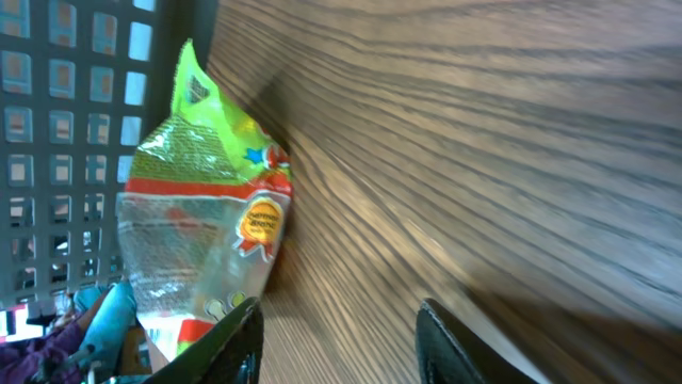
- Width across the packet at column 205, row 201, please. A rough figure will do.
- 8 cm
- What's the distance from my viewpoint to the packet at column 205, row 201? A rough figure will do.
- 17 cm
